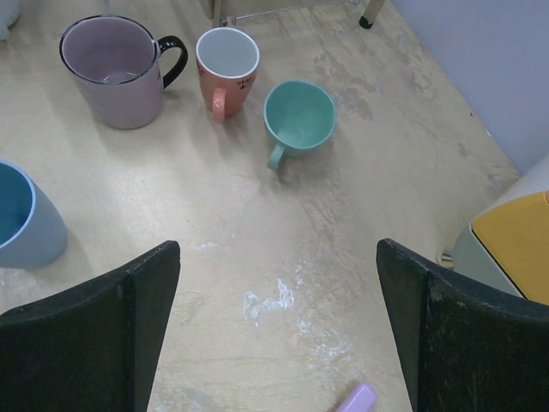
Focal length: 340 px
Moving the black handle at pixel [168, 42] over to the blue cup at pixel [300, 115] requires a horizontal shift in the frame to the right.
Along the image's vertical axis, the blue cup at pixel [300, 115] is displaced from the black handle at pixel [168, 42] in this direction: down.
